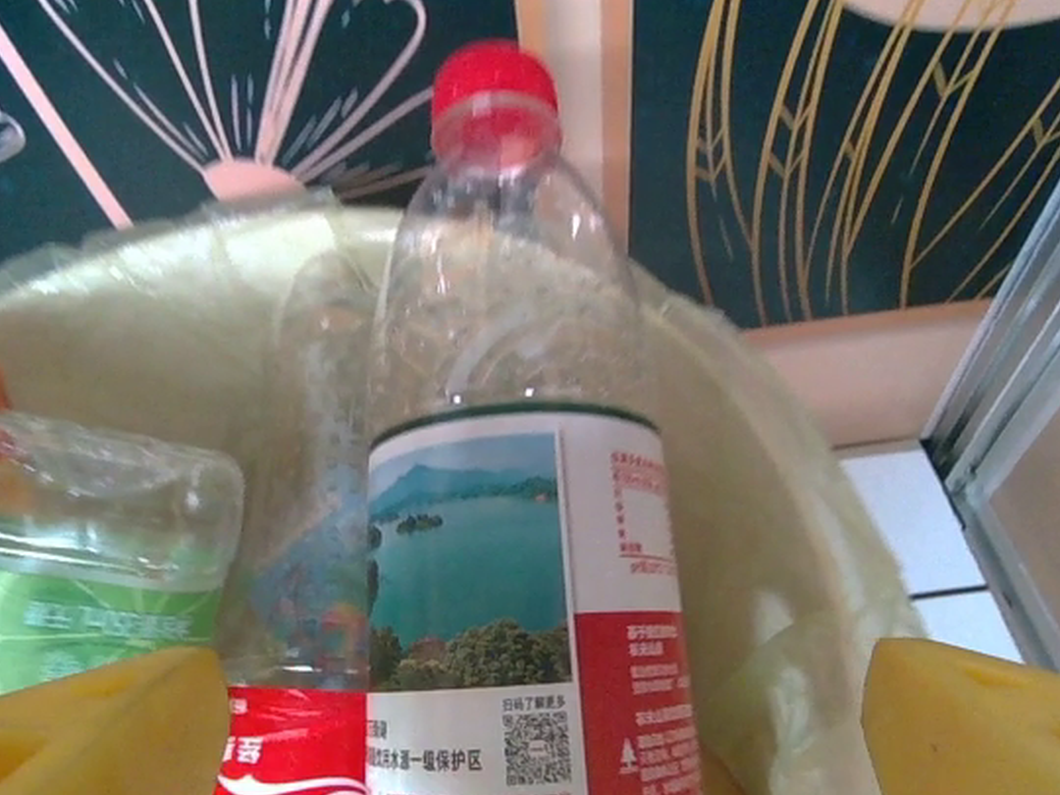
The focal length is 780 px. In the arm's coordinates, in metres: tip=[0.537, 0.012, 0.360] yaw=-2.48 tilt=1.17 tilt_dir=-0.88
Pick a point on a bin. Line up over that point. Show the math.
Bin: at (136, 330)
Spot straight below the gripper: (559, 767)
Gap right in the picture ≈ -0.127 m
Gap up in the picture ≈ 0.135 m
Picture right, in the arm's axes = (cos(yaw), sin(yaw)) = (cos(-2.48), sin(-2.48)) = (-0.789, -0.614)
Picture up, in the arm's axes = (-sin(yaw), cos(yaw)) = (0.614, -0.789)
Move = gap right × picture right + gap up × picture up = -0.127 × (-0.789, -0.614) + 0.135 × (0.614, -0.789) = (0.183, -0.029) m
New position = tip + move = (0.537, 0.012) + (0.183, -0.029) = (0.720, -0.017) m
Length of the move = √(0.183² + (-0.029)²) = 0.185 m
Lined up to begin with (within 0.02 m)? 0.185 ≥ 0.02, so no
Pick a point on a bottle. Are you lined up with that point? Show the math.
Bottle: at (532, 729)
Spot straight below the gripper: (559, 767)
Gap right in the picture ≈ -0.004 m
Gap up in the picture ≈ 0.005 m
Picture right, in the arm's axes = (cos(yaw), sin(yaw)) = (cos(-2.48), sin(-2.48)) = (-0.789, -0.614)
Picture up, in the arm's axes = (-sin(yaw), cos(yaw)) = (0.614, -0.789)
Move = gap right × picture right + gap up × picture up = -0.004 × (-0.789, -0.614) + 0.005 × (0.614, -0.789) = (0.006, -0.001) m
New position = tip + move = (0.537, 0.012) + (0.006, -0.001) = (0.543, 0.011) m
Length of the move = √(0.006² + (-0.001)²) = 0.006 m
Lined up (within 0.02 m)? 0.006 < 0.02, so yes
